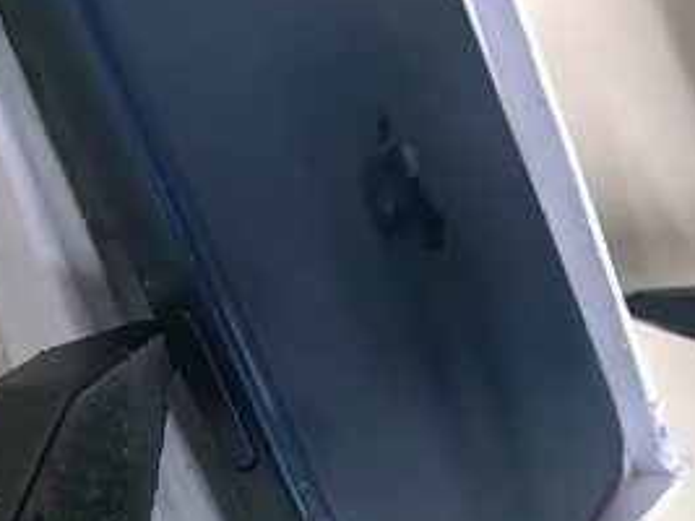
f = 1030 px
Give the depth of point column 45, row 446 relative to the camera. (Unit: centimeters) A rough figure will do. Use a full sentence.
Relative to the camera, point column 45, row 446 sits at a depth of 7 centimeters.
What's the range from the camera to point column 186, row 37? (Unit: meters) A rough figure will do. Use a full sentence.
The camera is separated from point column 186, row 37 by 0.11 meters.
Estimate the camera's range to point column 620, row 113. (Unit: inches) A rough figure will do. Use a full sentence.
From where the picture was taken, point column 620, row 113 is about 9 inches away.
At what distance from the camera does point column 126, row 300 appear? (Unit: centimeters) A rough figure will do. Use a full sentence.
The distance from the camera to point column 126, row 300 is 11 centimeters.
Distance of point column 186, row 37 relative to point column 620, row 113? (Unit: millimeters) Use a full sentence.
Taking depth into account, point column 620, row 113 and point column 186, row 37 are 141 millimeters apart.
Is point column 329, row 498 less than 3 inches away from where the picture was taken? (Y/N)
N
